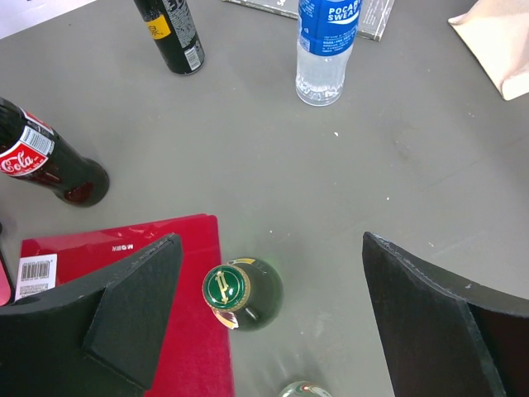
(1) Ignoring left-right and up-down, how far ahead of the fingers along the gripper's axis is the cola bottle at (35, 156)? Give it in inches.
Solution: The forward offset of the cola bottle at (35, 156) from the gripper's fingertips along the tool axis is 5.4 inches.
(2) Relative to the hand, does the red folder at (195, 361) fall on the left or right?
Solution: In this image, the red folder at (195, 361) sits on the gripper's left.
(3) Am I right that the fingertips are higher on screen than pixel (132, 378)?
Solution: Yes.
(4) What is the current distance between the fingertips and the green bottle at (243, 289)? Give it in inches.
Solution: The gap between the jaw tips and the green bottle at (243, 289) is about 2.2 inches.
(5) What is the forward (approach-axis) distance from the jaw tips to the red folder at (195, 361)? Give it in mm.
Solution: For the fingertips to be even with the red folder at (195, 361), the arm must advance 6 millimeters.
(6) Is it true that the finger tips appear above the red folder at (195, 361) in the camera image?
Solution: Yes.
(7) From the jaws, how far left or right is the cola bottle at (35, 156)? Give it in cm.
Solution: The side-to-side move that centers the gripper on the cola bottle at (35, 156) is 21.8 centimeters left.
